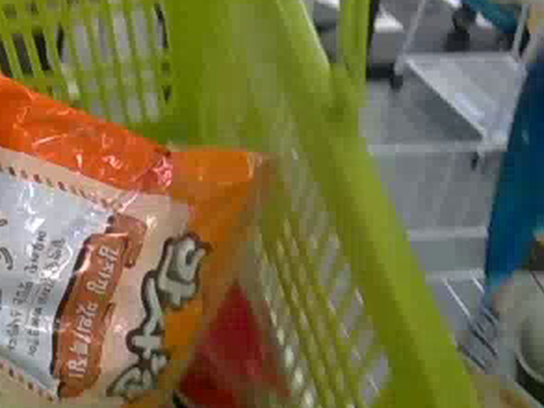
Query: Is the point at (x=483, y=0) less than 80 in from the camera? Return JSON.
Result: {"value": false}
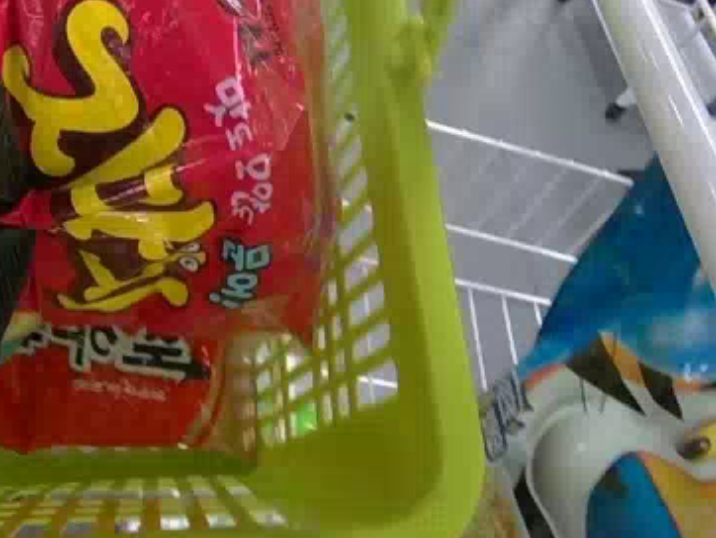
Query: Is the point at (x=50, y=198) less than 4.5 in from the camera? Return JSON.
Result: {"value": false}
